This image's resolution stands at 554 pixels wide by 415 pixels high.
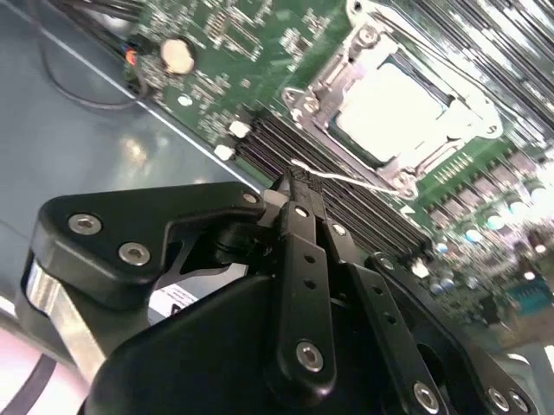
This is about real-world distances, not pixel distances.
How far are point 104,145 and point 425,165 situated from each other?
210 mm

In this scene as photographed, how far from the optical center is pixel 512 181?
7.43 inches

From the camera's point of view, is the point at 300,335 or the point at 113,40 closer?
the point at 300,335

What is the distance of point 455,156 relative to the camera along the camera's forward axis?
19.3 cm

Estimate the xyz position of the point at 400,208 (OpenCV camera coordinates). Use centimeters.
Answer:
(8.0, 0.2, 22.0)

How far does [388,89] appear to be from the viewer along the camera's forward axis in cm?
17.4

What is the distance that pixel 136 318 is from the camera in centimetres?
6.9

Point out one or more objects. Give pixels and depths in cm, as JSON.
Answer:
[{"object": "cpu cover", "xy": [325, 82], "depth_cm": 18.4}]

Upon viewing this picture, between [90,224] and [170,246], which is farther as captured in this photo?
[170,246]

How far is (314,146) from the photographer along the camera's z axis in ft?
0.697

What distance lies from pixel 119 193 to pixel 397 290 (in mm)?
84

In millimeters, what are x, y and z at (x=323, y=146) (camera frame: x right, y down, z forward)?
(29, -36, 210)

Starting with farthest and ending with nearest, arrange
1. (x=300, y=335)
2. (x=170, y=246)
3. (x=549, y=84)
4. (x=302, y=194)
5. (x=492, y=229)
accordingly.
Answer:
1. (x=492, y=229)
2. (x=549, y=84)
3. (x=302, y=194)
4. (x=170, y=246)
5. (x=300, y=335)

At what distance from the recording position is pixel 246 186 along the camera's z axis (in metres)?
0.115

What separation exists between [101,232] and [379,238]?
19.8 cm

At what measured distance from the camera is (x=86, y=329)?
63mm

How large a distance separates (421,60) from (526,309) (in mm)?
178

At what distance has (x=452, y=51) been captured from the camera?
0.162 meters
